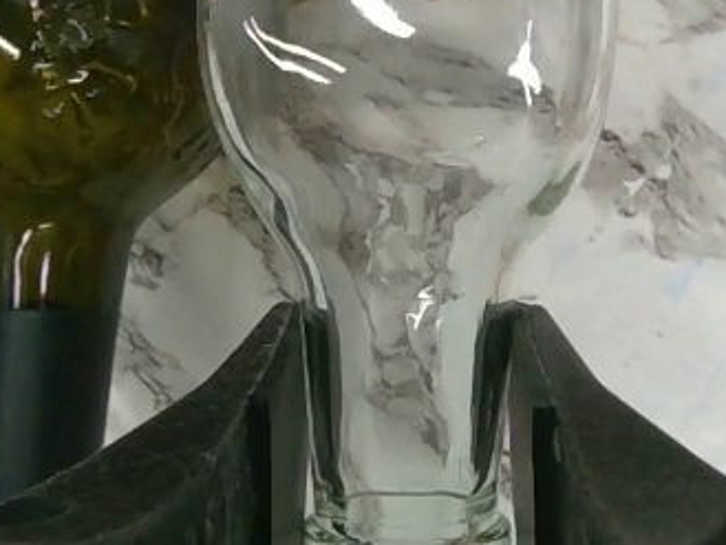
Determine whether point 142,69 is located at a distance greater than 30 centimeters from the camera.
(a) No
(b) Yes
a
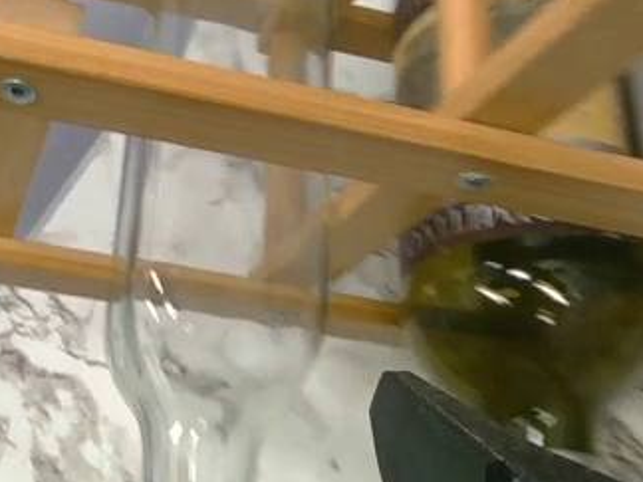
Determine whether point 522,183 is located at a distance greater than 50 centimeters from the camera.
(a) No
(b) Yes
a
